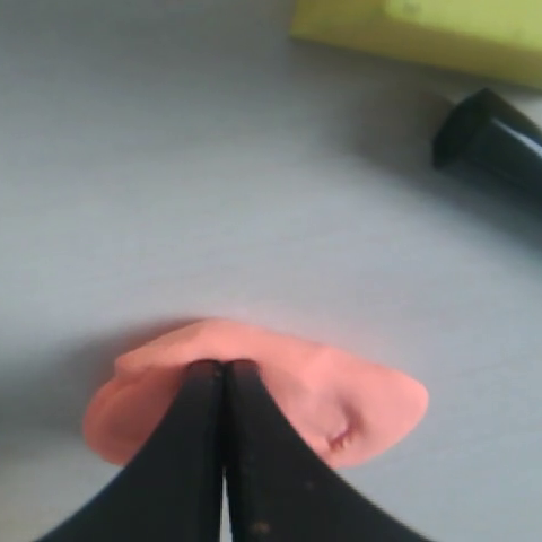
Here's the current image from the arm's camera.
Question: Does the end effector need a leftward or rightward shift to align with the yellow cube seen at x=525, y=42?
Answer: Right, no doubt.

